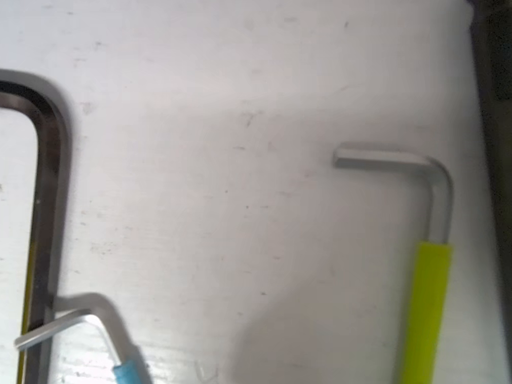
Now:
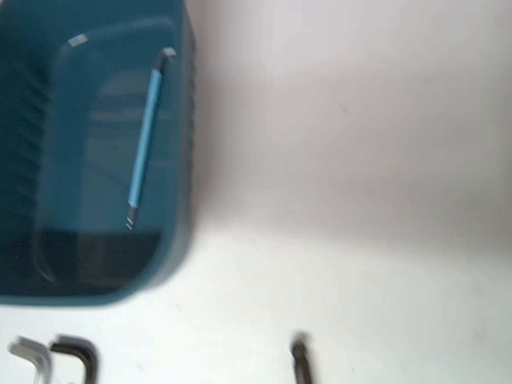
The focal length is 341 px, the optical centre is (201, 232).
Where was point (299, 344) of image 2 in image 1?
out of view
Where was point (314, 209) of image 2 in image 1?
out of view
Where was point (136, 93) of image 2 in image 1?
out of view
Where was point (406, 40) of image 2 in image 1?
out of view
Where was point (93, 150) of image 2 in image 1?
out of view
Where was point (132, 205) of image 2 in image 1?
out of view
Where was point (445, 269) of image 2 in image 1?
out of view
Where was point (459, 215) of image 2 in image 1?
out of view
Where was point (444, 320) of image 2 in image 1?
out of view
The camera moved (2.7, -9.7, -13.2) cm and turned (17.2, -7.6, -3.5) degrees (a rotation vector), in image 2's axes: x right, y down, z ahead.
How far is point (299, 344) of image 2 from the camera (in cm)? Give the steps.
In image 1: out of view, so can't triangulate
Estimated depth ≈ 22.3 cm
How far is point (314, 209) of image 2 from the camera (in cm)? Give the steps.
In image 1: out of view, so can't triangulate
Estimated depth ≈ 23.8 cm
